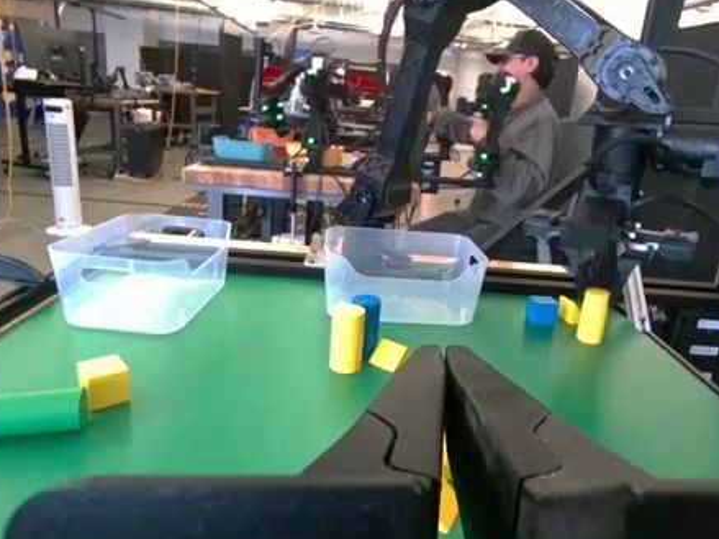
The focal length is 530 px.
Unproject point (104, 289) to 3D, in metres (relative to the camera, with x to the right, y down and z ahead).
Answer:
(-0.258, 0.020, 0.557)

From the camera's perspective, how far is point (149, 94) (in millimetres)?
4838

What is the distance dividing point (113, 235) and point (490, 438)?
689 millimetres

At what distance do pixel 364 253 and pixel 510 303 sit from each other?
0.216 metres

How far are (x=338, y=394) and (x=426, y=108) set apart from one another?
1.328 ft

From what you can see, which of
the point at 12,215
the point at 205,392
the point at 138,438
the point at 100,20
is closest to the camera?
the point at 138,438

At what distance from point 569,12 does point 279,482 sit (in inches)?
23.96

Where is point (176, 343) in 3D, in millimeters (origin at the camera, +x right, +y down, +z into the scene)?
(-187, 76, 559)

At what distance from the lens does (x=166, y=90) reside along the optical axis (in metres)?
4.833

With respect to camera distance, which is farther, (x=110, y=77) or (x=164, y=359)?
(x=110, y=77)

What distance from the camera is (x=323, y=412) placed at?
1.483 feet

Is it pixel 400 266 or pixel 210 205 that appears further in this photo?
pixel 210 205

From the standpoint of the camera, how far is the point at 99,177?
4.905 meters

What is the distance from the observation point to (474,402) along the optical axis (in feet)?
0.260

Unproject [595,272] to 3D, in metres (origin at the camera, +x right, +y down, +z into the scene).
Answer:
(0.274, 0.004, 0.596)

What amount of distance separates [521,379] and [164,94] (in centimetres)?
505.2

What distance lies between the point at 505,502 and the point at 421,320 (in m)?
0.566

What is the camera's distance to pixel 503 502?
0.066 meters

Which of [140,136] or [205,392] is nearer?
[205,392]

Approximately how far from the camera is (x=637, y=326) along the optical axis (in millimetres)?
664

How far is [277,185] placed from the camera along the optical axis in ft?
5.710

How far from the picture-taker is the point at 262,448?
400 mm

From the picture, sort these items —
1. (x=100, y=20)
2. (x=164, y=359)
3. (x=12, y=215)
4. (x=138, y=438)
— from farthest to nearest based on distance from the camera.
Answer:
(x=100, y=20) > (x=12, y=215) > (x=164, y=359) > (x=138, y=438)
